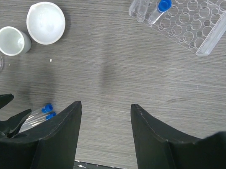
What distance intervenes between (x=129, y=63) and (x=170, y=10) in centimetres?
10.3

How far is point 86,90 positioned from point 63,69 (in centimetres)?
5.6

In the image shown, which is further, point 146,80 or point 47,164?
point 146,80

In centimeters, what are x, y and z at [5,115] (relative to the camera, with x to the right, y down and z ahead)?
(-21.1, 6.1, 31.2)

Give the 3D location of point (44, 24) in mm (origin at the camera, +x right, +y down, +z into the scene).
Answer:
(-114, -99, 268)

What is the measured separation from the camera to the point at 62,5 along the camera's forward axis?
27.2 cm

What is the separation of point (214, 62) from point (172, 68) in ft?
0.217

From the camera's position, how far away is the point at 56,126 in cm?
8.7

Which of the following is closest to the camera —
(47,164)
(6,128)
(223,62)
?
(47,164)

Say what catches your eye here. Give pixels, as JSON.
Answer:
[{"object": "clear tube rack", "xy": [187, 19]}]

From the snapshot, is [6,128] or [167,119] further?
[167,119]

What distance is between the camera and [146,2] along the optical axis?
26.0 cm

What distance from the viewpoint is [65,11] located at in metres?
0.273

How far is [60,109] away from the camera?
302mm

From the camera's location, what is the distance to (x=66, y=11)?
0.273 metres

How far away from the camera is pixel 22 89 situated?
301 millimetres

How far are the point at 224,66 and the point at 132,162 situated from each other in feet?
0.767

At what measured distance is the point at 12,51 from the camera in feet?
0.866
